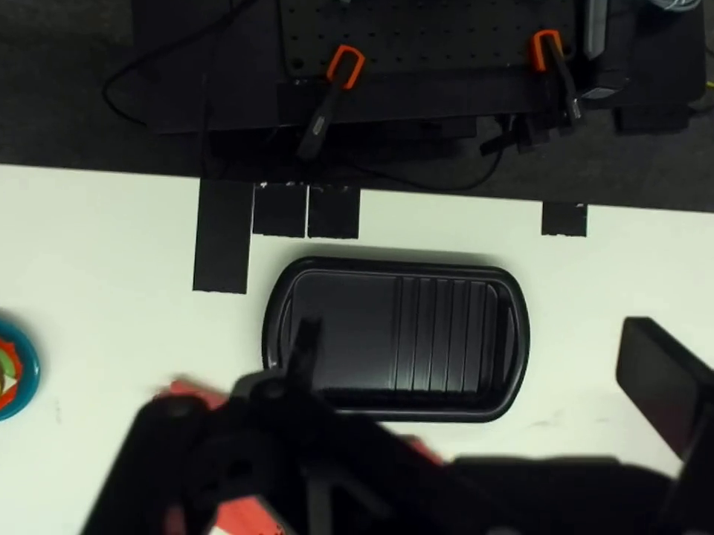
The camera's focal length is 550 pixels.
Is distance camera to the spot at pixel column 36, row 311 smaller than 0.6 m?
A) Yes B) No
A
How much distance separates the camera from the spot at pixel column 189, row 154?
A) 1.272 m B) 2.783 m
A
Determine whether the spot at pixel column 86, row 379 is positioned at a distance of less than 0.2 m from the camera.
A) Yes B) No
B
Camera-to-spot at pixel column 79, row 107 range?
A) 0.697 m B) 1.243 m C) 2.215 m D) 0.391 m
B
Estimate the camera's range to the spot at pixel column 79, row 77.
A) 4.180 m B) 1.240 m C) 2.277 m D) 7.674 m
B
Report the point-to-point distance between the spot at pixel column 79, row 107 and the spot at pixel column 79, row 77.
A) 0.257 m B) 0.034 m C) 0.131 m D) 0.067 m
D
